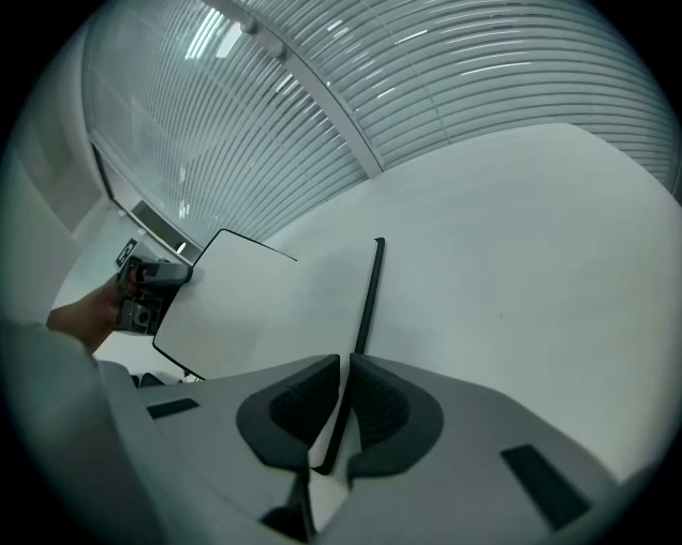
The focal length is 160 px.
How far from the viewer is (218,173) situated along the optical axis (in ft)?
1.385

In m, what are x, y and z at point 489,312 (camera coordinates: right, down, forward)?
(0.106, 0.029, 0.090)

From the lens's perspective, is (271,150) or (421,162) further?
(271,150)

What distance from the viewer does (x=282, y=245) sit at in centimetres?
41.7

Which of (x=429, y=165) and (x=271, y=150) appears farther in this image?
(x=271, y=150)

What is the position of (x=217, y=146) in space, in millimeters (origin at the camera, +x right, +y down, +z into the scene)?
(-374, -380, 340)

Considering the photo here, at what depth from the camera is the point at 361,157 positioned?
0.998 ft

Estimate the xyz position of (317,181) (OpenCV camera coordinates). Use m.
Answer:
(-0.063, -0.249, 0.406)

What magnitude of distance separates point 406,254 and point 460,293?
0.070m

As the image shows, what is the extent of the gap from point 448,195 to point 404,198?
65 mm

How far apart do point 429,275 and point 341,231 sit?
0.567ft

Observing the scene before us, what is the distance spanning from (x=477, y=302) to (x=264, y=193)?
57.5 cm

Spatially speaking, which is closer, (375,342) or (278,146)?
(375,342)

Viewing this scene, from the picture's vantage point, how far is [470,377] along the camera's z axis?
0.254ft

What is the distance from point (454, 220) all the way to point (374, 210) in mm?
128

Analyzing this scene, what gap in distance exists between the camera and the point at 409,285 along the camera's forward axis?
143 mm

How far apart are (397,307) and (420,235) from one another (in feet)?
0.287

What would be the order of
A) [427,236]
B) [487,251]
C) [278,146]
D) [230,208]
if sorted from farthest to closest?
[230,208] → [278,146] → [427,236] → [487,251]

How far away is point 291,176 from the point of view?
0.402 meters

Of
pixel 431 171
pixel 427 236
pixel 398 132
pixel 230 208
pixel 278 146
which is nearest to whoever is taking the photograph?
pixel 427 236

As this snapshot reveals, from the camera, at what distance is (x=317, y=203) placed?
0.462 m

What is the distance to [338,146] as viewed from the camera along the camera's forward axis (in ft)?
1.046

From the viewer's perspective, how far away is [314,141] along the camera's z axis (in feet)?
1.050
